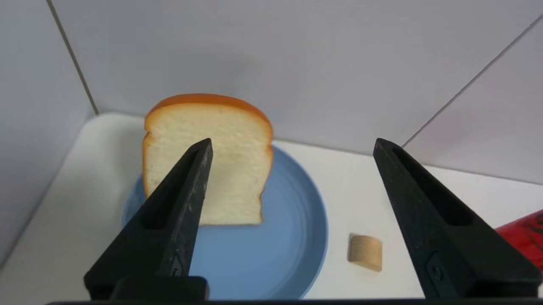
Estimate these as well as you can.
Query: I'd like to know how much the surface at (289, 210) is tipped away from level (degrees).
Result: about 8 degrees
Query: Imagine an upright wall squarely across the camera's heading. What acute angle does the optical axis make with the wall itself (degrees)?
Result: about 38 degrees
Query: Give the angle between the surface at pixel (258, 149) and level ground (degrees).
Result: about 70 degrees
